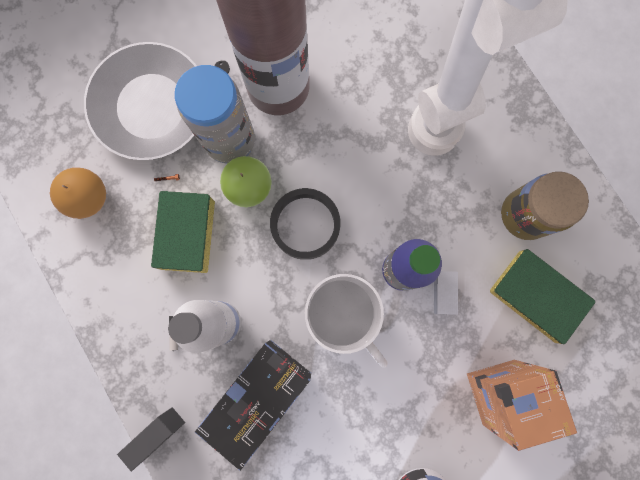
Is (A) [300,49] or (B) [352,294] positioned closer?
(A) [300,49]

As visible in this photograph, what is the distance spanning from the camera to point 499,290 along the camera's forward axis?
651mm

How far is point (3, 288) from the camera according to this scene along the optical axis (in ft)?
5.089

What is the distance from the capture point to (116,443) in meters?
1.491

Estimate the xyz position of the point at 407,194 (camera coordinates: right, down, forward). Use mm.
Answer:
(119, -62, 693)

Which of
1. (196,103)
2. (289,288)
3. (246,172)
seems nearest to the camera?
(196,103)

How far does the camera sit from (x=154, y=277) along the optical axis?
679mm

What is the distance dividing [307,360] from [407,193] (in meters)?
0.259

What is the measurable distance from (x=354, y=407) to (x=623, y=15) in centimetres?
167.7

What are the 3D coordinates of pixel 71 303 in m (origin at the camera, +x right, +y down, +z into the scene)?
(-0.328, 0.084, 0.674)

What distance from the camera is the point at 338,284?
0.673 meters

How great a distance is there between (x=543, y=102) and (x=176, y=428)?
646mm

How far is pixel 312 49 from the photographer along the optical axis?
2.365ft

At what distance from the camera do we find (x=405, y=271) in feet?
1.833

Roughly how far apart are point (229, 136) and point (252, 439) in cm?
35.0

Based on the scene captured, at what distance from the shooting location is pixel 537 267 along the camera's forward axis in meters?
0.655

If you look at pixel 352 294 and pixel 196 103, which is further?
pixel 352 294
